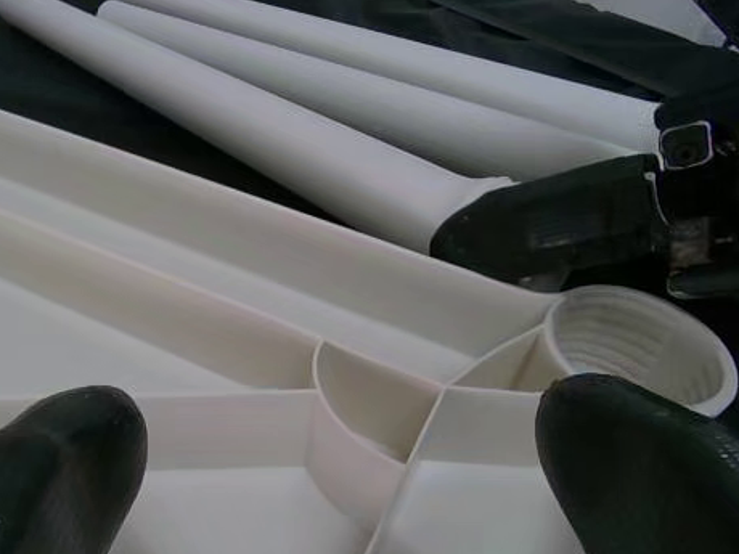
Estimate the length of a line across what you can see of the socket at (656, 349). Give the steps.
Actual size ~ 5.6 cm
Edge pixels: (540, 334), (731, 359)
Size in pixels = sqrt((731 - 540)**2 + (359 - 334)**2) = 193 px
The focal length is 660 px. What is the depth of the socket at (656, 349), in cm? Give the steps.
Depth = focal length * actual size / size in pixels = 660 * 5.6 / 193 = 19.2 cm
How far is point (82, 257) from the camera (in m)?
0.215
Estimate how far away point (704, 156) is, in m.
0.177
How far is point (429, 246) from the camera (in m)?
0.215
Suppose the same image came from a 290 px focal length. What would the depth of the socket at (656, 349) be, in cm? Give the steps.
Depth = focal length * actual size / size in pixels = 290 * 5.6 / 193 = 8.4 cm
